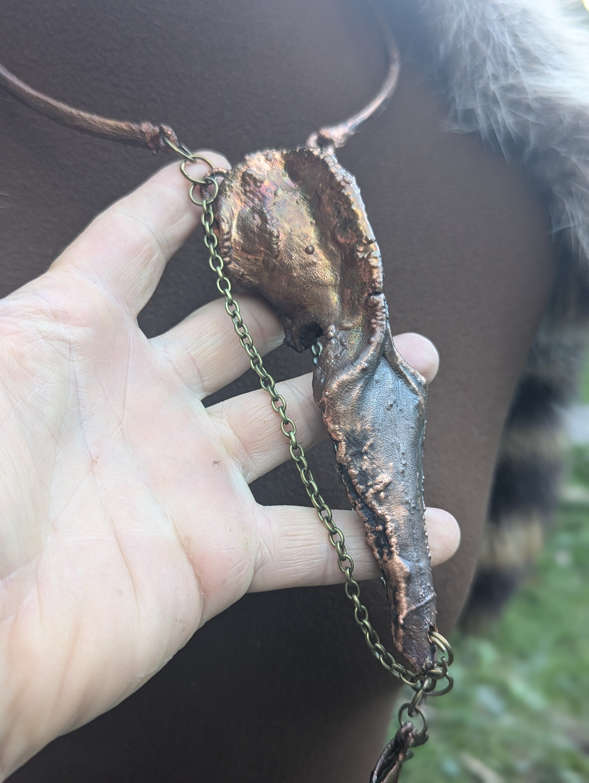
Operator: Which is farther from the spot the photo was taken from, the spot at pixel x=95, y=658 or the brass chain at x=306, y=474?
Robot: The farther one is the brass chain at x=306, y=474.
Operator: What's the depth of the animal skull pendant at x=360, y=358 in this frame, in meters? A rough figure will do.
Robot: Maybe 0.16 meters.
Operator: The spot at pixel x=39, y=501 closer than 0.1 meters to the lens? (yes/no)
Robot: no
